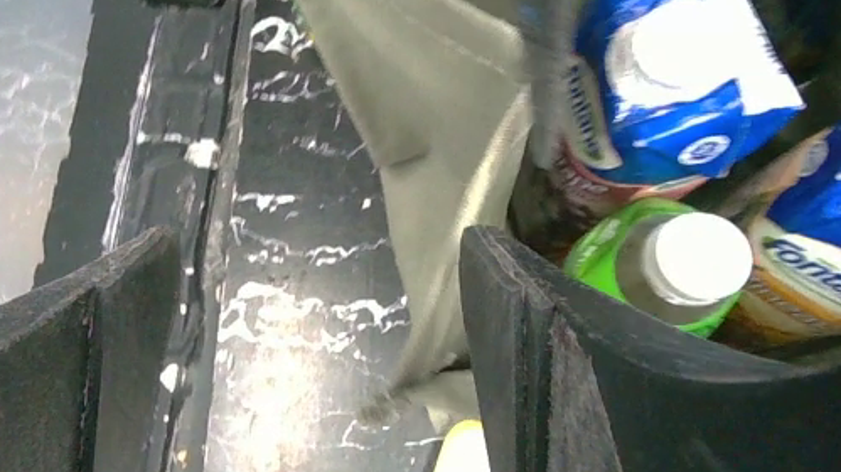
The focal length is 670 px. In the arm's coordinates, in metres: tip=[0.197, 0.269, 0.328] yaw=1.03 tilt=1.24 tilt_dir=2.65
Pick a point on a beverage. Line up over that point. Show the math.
Beverage: pixel (676, 262)
Going straight down, the gripper lands at: (388, 352)
Gap right in the picture ≈ 0.109 m
Gap up in the picture ≈ 0.009 m
Picture right, in the arm's axes = (cos(yaw), sin(yaw)) = (cos(1.03), sin(1.03)) = (0.515, 0.857)
Picture up, in the arm's axes = (-sin(yaw), cos(yaw)) = (-0.857, 0.515)
Move = gap right × picture right + gap up × picture up = 0.109 × (0.515, 0.857) + 0.009 × (-0.857, 0.515) = (0.048, 0.098) m
New position = tip + move = (0.197, 0.269) + (0.048, 0.098) = (0.245, 0.367) m
Length of the move = √(0.048² + 0.098²) = 0.109 m
Lined up before moving (within 0.02 m)? 0.109 ≥ 0.02, so no
